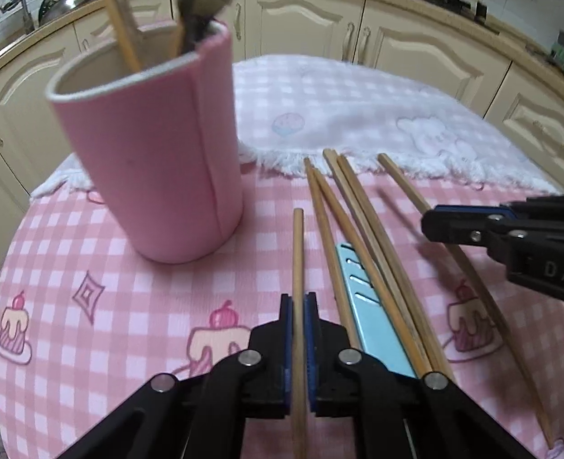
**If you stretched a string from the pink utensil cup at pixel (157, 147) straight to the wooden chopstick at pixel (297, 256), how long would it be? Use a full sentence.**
The pink utensil cup at pixel (157, 147) and the wooden chopstick at pixel (297, 256) sit about 8.7 cm from each other.

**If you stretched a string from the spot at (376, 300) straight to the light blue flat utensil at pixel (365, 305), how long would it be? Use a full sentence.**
The spot at (376, 300) and the light blue flat utensil at pixel (365, 305) sit about 0.7 cm from each other.

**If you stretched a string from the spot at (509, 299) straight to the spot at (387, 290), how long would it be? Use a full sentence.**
The spot at (509, 299) and the spot at (387, 290) sit about 10.3 cm from each other.

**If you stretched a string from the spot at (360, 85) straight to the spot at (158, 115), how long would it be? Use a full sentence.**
The spot at (360, 85) and the spot at (158, 115) sit about 25.9 cm from each other.

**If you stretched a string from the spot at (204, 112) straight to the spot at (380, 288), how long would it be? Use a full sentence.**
The spot at (204, 112) and the spot at (380, 288) sit about 11.8 cm from each other.

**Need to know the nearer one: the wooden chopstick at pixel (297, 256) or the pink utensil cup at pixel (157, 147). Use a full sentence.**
In the depth comparison of the wooden chopstick at pixel (297, 256) and the pink utensil cup at pixel (157, 147), the closer one is the pink utensil cup.

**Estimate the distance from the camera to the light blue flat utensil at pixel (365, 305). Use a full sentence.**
The light blue flat utensil at pixel (365, 305) appears at a camera distance of 13.7 cm.

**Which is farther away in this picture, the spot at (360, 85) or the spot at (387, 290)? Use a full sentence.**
For the spot at (360, 85) versus the spot at (387, 290), the deeper object is the spot at (360, 85).

